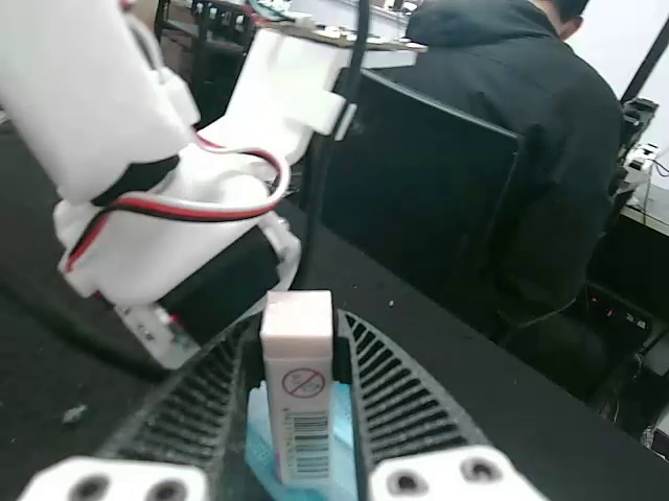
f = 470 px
farther of point (359, 372) and the small white block at pixel (295, 418)	The small white block at pixel (295, 418)
farther of point (581, 235) and point (442, 431)	Point (581, 235)
farther of point (397, 290) and point (486, 402)	Point (397, 290)
farther of point (439, 117) and point (365, 341)	Point (439, 117)
d(point (365, 341), the small white block at pixel (295, 418))	3.5 cm
